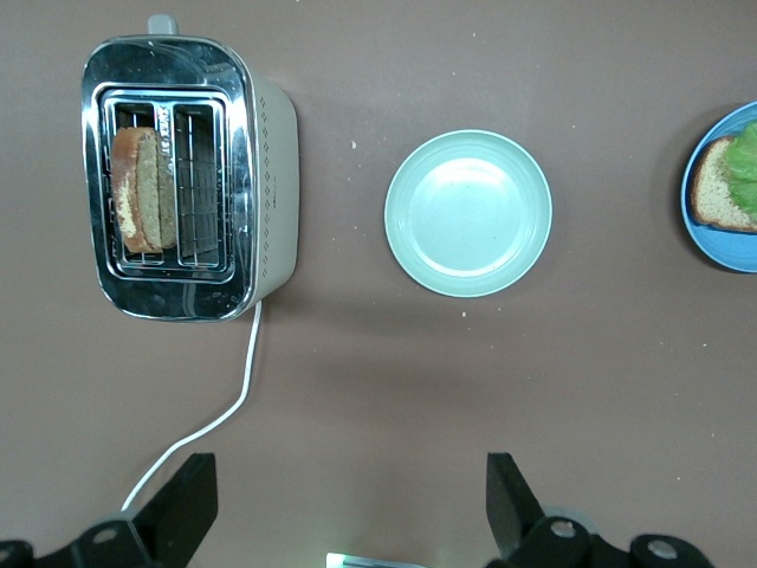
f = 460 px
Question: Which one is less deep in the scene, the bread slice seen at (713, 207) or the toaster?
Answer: the toaster

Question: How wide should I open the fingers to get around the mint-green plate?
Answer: 0.199 meters

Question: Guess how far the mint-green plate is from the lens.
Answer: 0.560 meters

